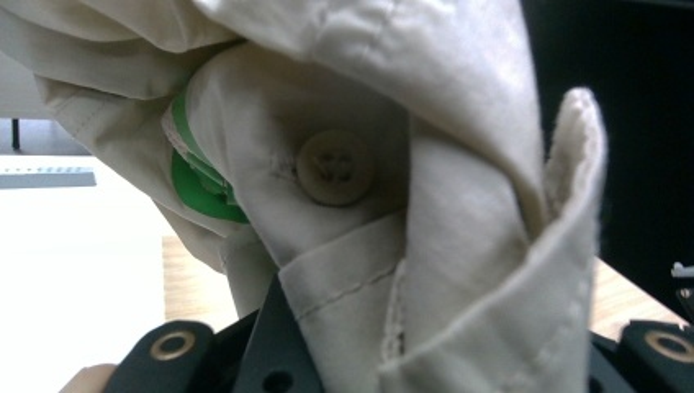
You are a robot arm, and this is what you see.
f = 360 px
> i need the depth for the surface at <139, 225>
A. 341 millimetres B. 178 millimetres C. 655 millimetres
A.
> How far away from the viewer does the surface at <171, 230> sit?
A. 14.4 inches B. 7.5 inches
A.
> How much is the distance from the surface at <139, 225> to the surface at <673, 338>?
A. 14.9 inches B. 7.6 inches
A.
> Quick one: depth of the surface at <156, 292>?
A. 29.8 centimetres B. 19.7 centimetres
A.
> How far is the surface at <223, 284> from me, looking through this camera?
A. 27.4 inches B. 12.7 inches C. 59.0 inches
B.
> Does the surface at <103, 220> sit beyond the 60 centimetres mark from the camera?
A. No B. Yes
A.
